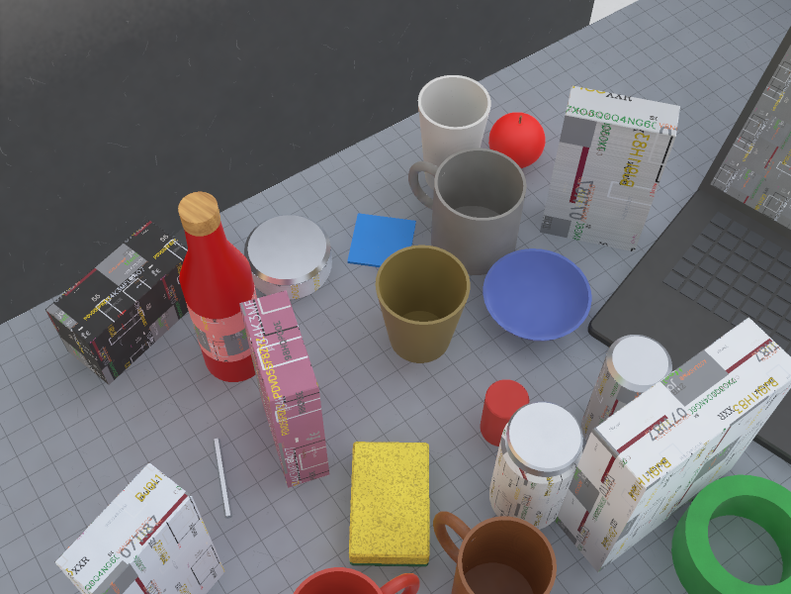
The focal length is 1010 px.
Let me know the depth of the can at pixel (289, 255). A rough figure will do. 989 mm
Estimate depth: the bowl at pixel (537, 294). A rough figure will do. 1004 mm
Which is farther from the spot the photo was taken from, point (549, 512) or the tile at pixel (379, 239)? the tile at pixel (379, 239)
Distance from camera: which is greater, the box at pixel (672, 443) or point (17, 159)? point (17, 159)
